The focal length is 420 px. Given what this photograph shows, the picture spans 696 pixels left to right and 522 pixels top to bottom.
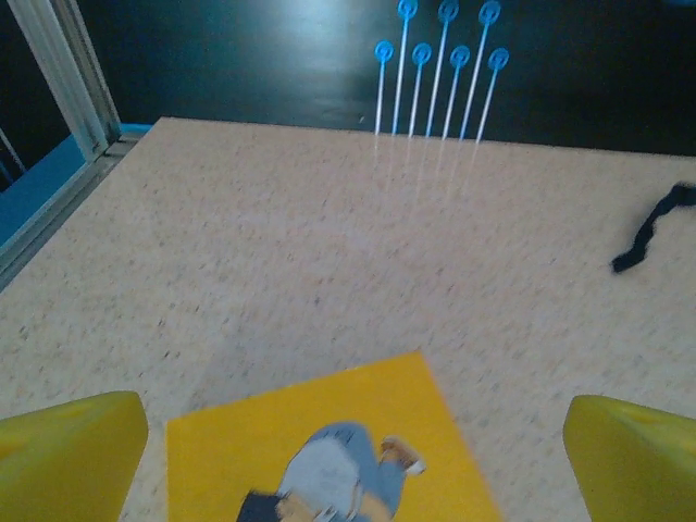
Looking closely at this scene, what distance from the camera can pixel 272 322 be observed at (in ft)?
0.92

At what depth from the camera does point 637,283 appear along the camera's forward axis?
1.028ft

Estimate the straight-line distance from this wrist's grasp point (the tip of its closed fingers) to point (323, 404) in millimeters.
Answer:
140

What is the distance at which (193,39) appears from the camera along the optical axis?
1.380 ft

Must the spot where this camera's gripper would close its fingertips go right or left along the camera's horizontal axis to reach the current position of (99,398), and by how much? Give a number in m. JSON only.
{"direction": "left", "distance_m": 0.050}

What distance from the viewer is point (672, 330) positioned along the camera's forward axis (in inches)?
11.13

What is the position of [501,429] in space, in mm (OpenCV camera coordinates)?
(85, 93, 233)

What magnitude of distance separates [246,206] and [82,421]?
12.13 inches

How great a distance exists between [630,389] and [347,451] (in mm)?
175

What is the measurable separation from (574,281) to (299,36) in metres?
0.33

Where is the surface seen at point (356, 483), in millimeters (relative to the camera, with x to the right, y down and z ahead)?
(4, 105, 198)

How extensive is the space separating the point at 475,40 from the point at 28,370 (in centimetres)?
43.8

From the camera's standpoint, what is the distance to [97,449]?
78 millimetres

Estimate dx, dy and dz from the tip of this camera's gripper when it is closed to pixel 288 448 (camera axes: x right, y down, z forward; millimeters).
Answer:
(-31, 59, 117)

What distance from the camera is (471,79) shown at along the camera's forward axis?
0.42 m

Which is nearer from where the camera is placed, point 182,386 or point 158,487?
point 158,487

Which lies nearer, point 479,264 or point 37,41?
point 479,264

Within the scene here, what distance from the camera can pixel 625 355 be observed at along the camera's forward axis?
268mm

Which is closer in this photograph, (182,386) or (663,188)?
(182,386)

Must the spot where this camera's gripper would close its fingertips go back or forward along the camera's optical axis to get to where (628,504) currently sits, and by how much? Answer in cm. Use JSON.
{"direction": "back", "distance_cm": 2.0}

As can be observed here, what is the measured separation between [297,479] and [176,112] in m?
0.42

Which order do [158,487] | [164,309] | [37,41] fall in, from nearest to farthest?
1. [158,487]
2. [164,309]
3. [37,41]

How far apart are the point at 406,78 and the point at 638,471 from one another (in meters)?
0.42

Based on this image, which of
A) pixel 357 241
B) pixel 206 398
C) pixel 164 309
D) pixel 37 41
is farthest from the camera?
pixel 37 41

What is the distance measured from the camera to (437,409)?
0.730 ft

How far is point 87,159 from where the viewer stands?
0.45 meters

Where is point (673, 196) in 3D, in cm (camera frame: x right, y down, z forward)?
(28.9, -5.7, 37.1)
